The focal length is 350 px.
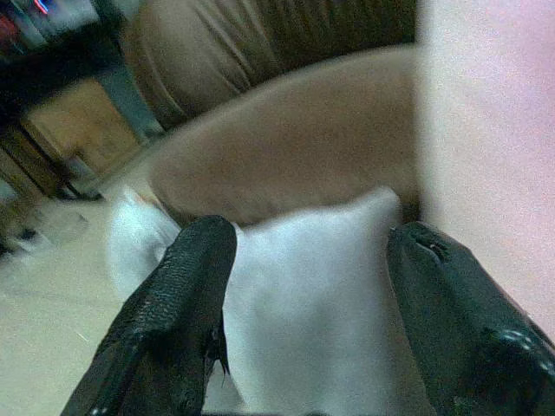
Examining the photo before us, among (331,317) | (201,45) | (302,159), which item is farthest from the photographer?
(201,45)

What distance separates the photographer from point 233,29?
783mm

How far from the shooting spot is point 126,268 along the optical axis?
0.476 m

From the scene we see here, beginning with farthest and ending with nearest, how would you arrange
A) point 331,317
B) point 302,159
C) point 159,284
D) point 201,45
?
point 201,45 → point 302,159 → point 331,317 → point 159,284

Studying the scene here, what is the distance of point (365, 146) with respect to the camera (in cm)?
40.6

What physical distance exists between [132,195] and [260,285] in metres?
0.392

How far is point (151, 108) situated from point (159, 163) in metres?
0.203

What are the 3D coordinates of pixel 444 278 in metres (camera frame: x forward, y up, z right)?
(0.070, -0.014, 0.032)

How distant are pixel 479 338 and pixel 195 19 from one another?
83.7 centimetres

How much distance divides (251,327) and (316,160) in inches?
7.99

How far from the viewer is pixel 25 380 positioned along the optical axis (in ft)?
2.921

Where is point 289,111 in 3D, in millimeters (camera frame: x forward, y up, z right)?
(531, 144, 13)

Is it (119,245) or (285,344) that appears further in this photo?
(119,245)

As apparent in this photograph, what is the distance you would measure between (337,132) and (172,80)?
0.450 metres

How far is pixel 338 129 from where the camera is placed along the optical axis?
445 mm

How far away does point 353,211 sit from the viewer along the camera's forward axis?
1.138 feet

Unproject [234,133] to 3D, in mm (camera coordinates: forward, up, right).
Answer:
(546, 113, -71)

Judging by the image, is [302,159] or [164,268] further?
[302,159]

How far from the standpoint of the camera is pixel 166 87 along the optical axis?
0.733m

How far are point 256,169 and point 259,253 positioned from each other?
149 mm

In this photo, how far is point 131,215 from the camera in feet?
1.804

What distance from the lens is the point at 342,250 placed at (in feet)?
1.090

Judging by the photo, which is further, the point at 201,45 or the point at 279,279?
the point at 201,45
